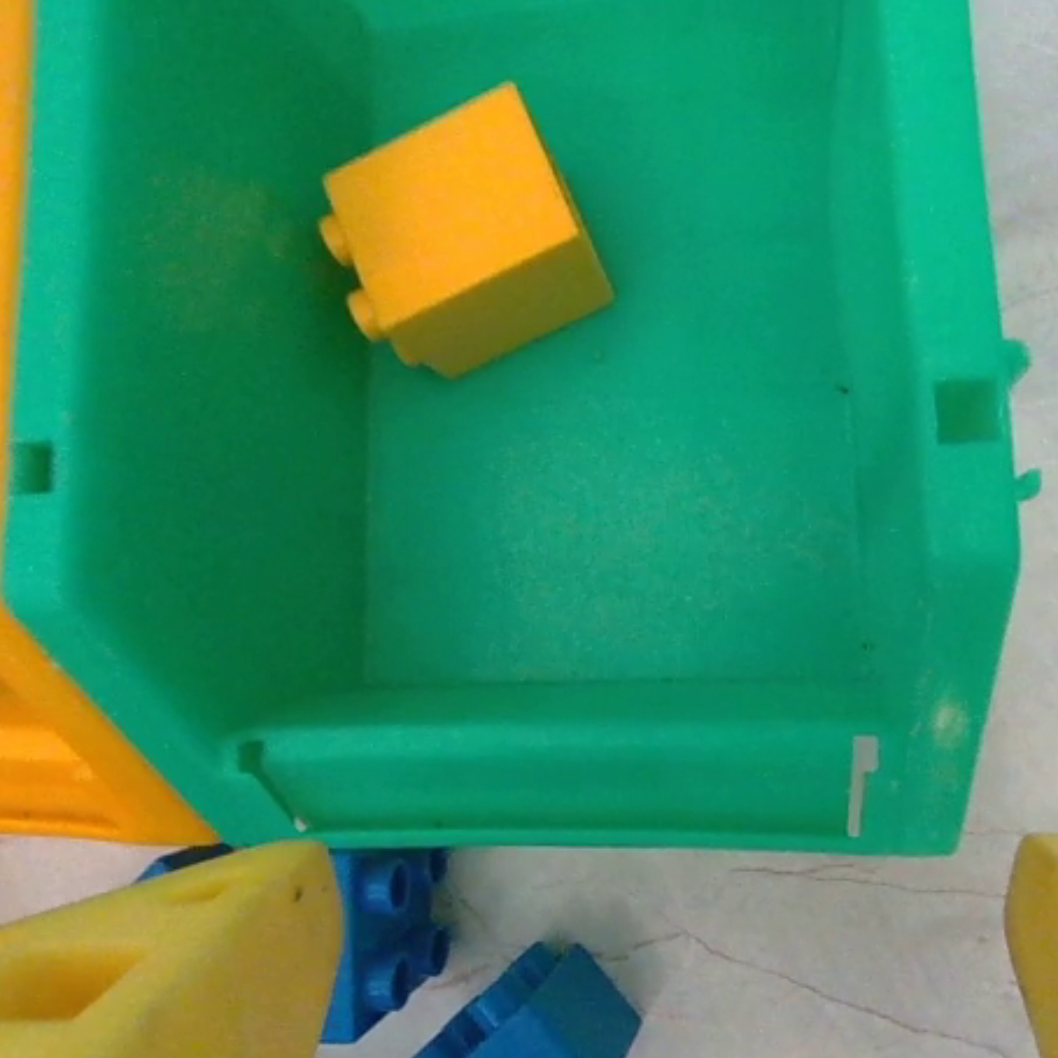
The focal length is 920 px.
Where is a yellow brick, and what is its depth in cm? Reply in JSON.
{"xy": [457, 224], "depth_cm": 15.7}
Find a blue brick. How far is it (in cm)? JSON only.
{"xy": [551, 1033], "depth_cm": 14.4}
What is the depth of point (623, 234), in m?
0.185
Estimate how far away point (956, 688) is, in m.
0.108
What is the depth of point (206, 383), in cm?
13.8
